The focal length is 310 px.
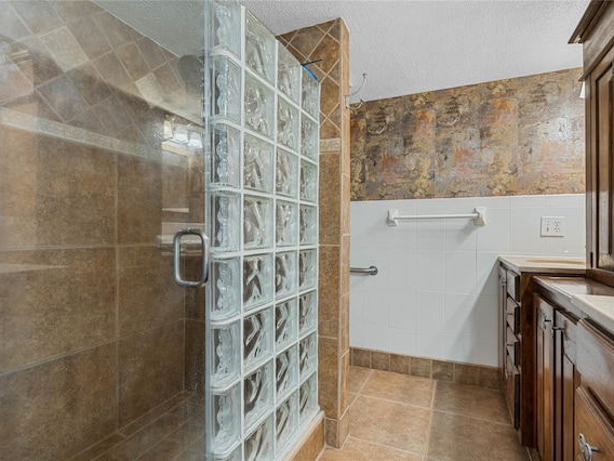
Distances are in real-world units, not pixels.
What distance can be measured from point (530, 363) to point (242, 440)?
1243 mm

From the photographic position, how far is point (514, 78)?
210cm

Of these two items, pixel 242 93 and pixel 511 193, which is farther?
pixel 511 193

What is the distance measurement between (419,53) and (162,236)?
1.75 meters

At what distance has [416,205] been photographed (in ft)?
7.62

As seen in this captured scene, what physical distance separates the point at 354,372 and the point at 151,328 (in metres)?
1.61

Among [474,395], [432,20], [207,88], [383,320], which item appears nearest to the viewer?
[207,88]

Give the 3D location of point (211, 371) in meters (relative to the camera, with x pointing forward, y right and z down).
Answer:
(1.02, -0.31, 0.46)

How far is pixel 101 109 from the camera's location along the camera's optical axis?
1233 mm

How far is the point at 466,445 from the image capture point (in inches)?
61.3

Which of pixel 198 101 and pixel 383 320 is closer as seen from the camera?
pixel 198 101

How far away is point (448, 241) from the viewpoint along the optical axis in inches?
87.5

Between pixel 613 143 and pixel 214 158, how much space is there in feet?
4.65

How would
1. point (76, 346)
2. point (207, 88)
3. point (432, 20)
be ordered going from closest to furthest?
1. point (207, 88)
2. point (76, 346)
3. point (432, 20)

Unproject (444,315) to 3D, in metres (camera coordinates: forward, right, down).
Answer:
(2.22, 1.00, 0.61)

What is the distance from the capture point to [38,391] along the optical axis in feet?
3.78

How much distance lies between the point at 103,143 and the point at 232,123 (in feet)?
2.00

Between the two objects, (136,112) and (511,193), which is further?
(511,193)

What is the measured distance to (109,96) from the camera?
1256 millimetres

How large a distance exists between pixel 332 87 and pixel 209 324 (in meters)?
1.26

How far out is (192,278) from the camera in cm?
116

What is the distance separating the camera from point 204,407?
3.48 ft

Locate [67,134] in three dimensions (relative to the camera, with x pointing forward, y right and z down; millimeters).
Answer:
(1197, -896, -359)
